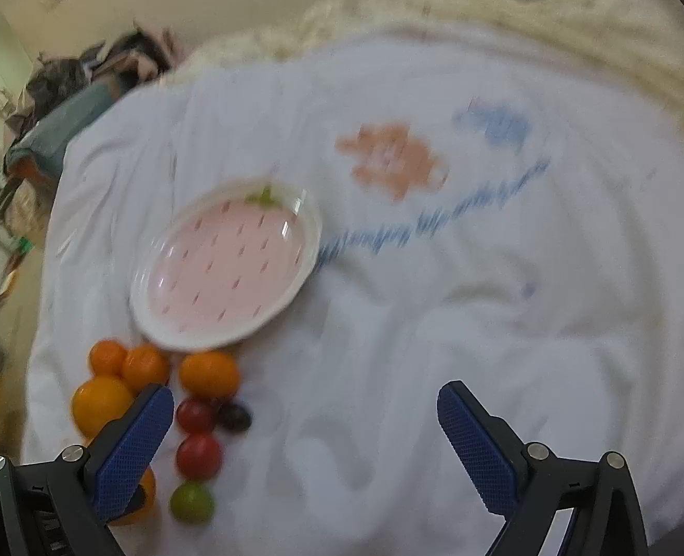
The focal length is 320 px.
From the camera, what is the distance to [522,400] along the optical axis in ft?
0.570

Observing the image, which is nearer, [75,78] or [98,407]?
[98,407]

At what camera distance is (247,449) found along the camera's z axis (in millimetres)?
191

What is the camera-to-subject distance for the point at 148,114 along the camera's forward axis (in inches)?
21.29

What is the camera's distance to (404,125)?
0.366 metres

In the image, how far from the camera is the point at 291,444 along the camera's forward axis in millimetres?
185

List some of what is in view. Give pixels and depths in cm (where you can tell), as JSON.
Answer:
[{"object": "green tomato", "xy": [192, 501], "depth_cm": 15.4}, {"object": "white cloth", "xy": [423, 338], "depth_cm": 21.7}, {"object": "plate", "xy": [195, 338], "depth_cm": 24.1}, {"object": "cream knitted blanket", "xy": [474, 4]}]

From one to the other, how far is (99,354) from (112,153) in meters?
0.447

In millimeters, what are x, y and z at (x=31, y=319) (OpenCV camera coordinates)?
(-1473, 178, 981)

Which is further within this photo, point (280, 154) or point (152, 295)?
point (280, 154)

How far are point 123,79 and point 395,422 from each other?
41.96 inches

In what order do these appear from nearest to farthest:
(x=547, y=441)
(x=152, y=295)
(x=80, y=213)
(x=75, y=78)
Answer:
1. (x=547, y=441)
2. (x=152, y=295)
3. (x=80, y=213)
4. (x=75, y=78)

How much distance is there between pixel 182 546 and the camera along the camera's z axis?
14.3 cm

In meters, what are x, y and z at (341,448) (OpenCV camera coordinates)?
(0.002, 0.103, 0.175)

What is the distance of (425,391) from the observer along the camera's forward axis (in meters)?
0.191

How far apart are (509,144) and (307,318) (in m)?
0.293

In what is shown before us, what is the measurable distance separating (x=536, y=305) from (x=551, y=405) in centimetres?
7.7

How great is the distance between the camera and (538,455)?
2.47 inches
